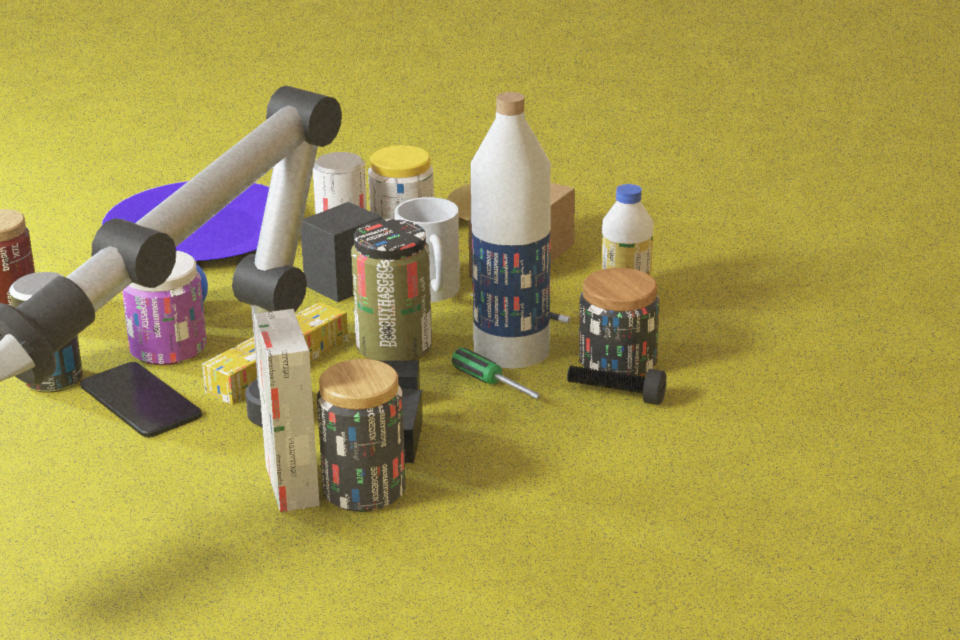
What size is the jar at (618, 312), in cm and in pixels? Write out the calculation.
True size: about 11.9 cm
Edge pixels: (616, 372), (620, 268)
Apparent size = sqrt((620 - 616)^2 + (372 - 268)^2) = 104 px
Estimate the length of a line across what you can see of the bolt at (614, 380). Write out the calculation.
True size: about 11.1 cm
Edge pixels: (567, 374), (665, 388)
Apparent size = sqrt((665 - 567)^2 + (388 - 374)^2) = 99 px
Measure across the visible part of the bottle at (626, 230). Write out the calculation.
True size: about 5.8 cm
Edge pixels: (603, 230), (652, 230)
Apparent size = 652 - 603 = 49 px
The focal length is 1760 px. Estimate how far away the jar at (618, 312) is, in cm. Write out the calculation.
Distance = focal length * true size / apparent size = 1760 * 11.9 / 104 = 201.4 cm
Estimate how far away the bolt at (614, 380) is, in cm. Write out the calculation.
Distance = focal length * true size / apparent size = 1760 * 11.1 / 99 = 197.3 cm
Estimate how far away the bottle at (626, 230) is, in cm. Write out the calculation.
Distance = focal length * true size / apparent size = 1760 * 5.8 / 49 = 208.3 cm
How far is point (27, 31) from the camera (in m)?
3.100
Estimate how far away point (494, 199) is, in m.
1.916
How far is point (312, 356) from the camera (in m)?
2.029
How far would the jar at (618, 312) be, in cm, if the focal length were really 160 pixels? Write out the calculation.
Distance = focal length * true size / apparent size = 160 * 11.9 / 104 = 18.3 cm
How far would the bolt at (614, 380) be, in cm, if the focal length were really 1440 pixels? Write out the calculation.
Distance = focal length * true size / apparent size = 1440 * 11.1 / 99 = 161.5 cm
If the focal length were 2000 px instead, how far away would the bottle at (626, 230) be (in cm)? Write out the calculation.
Distance = focal length * true size / apparent size = 2000 * 5.8 / 49 = 236.7 cm
